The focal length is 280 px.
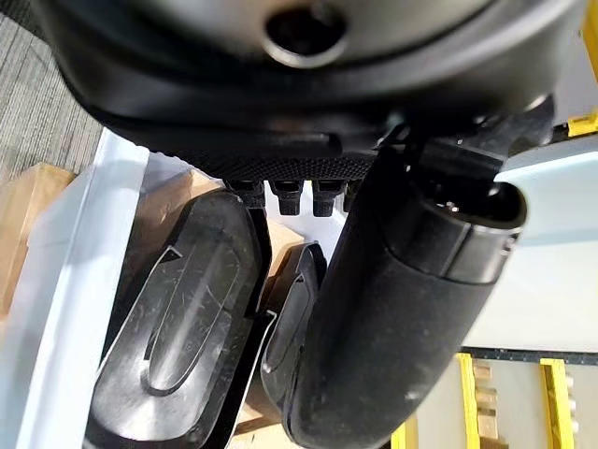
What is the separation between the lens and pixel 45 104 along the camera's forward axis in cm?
50.0

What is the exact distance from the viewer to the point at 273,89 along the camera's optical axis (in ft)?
0.174

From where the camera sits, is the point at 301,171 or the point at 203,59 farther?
the point at 301,171

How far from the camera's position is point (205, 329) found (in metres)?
0.290

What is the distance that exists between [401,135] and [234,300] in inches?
11.77

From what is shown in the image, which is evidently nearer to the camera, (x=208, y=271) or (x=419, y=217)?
(x=419, y=217)

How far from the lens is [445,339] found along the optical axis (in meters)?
0.068

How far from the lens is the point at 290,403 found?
97 millimetres

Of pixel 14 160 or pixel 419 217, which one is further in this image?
pixel 14 160

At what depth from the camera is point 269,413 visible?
377 millimetres

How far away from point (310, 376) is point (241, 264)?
263mm

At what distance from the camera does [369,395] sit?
0.080 m

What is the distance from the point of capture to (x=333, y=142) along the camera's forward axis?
0.065m

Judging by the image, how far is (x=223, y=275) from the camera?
0.312m

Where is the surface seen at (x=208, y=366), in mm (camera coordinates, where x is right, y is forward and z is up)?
(-107, 289, -131)

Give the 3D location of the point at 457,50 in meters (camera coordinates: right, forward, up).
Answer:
(0.024, 0.047, 0.031)

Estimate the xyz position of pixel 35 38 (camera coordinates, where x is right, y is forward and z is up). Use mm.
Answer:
(-502, 491, 357)

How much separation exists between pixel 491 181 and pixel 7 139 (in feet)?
2.261

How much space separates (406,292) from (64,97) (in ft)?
2.392

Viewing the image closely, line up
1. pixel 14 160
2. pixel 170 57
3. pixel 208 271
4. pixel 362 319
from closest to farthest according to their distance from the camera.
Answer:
pixel 170 57
pixel 362 319
pixel 208 271
pixel 14 160

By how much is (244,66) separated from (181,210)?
0.274m

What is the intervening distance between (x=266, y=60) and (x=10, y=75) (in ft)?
2.276

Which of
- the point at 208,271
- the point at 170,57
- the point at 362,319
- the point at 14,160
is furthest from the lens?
the point at 14,160
